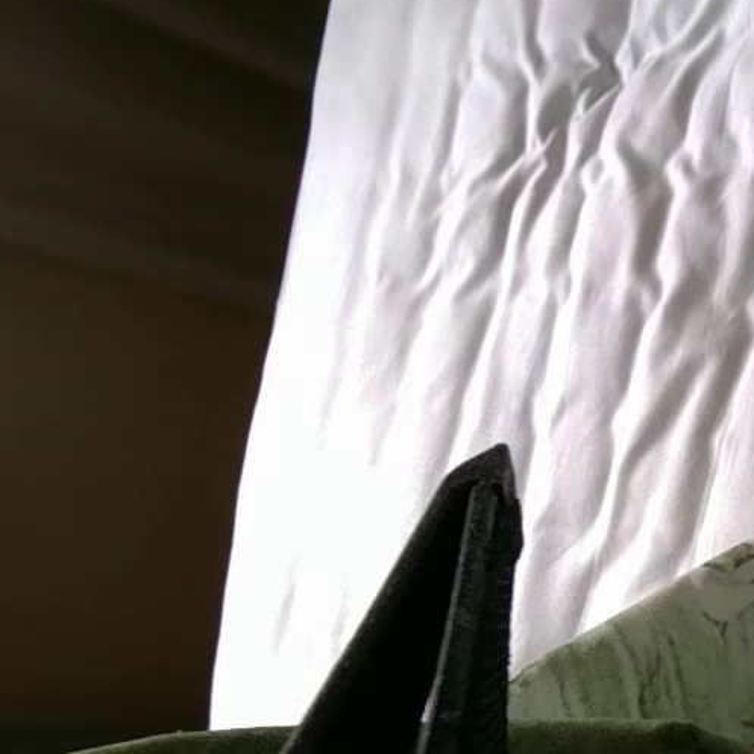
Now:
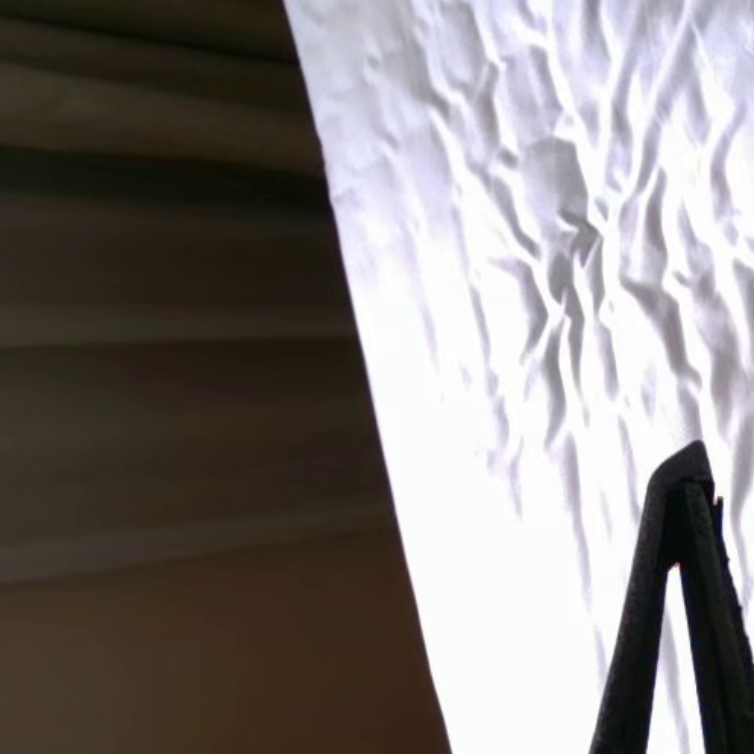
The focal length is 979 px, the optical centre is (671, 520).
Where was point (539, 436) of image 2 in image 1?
[456, 282]
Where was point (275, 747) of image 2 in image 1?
[75, 498]
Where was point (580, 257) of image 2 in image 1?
[588, 97]
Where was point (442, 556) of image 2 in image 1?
[301, 370]
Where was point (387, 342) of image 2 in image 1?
[340, 106]
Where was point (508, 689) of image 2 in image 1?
[311, 546]
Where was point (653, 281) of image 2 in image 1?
[656, 157]
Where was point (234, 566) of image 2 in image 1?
[108, 293]
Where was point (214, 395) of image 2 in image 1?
[160, 104]
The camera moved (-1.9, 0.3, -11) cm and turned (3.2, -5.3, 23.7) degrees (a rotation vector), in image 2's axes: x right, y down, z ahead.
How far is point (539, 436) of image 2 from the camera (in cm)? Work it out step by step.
In image 1: (456, 282)
Lens distortion: small
With the camera's turn undone = (456, 282) rotated by (-3.2, 5.3, -23.7) degrees = (485, 427)
Shift in x = 485 - 539 = -54 px
Pixels from centre = 485 - 671 = -186 px
Depth = (focal length · move right - pixels from centre · move ahead) / shift = (979 · (-1.9) - (-186) · (-11)) / (-54) = (-1860.1 - 2046) / (-54) = -3906.1 / (-54) = 72.3 cm
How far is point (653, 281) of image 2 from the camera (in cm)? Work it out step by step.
In image 1: (656, 157)
Lens distortion: small
With the camera's turn undone = (656, 157) rotated by (-3.2, 5.3, -23.7) degrees = (613, 235)
Shift in y = 235 - 281 = -46 px
Pixels from centre = 235 - 520 = -285 px
Depth = (focal length · move down - pixels from centre · move ahead) / shift = (979 · 0.3 - (-285) · (-11)) / (-46) = (293.7 - 3135) / (-46) = -2841.3 / (-46) = 61.8 cm
